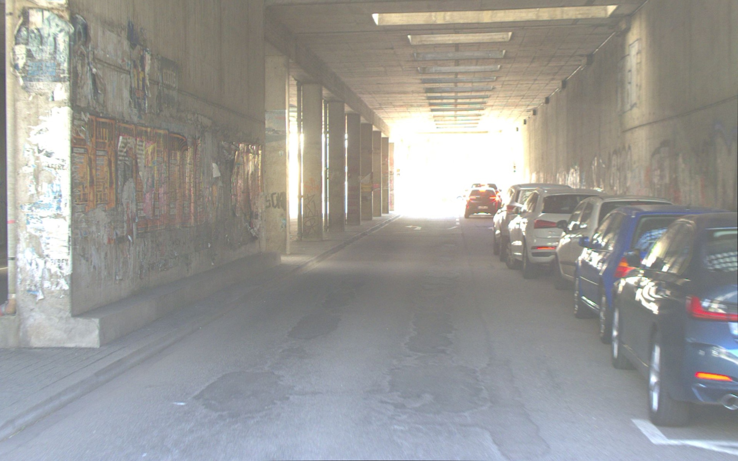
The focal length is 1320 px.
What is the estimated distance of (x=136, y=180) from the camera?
1372 cm

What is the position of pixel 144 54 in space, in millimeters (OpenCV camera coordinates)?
(-2374, -1822, 14082)

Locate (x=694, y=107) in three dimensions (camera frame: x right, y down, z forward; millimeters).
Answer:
(5338, -1910, 21428)

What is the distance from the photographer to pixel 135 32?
13.7 meters

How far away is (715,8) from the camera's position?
64.7 feet

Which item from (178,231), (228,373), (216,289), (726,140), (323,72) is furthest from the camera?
(323,72)

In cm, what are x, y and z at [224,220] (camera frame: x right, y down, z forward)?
(-203, -8, 1888)

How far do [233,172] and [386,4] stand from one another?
622cm

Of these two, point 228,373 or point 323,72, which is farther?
point 323,72

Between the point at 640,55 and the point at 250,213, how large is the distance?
409 inches

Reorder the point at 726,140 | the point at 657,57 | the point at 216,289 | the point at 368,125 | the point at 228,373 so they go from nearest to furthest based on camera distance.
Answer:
the point at 228,373
the point at 216,289
the point at 726,140
the point at 657,57
the point at 368,125

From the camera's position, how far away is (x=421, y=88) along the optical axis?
45.2m

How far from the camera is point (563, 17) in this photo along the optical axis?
27500mm

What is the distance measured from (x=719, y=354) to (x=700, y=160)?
1342cm

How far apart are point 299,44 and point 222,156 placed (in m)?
9.35

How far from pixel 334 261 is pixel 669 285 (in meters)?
18.0

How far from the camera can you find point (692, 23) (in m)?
21.5

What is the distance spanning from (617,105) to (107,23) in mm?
21010

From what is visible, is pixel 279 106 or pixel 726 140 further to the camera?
pixel 279 106

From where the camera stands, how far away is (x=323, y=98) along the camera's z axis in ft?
114

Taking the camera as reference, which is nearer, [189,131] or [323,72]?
[189,131]

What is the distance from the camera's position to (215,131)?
18153 millimetres

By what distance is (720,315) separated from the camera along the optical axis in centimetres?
811
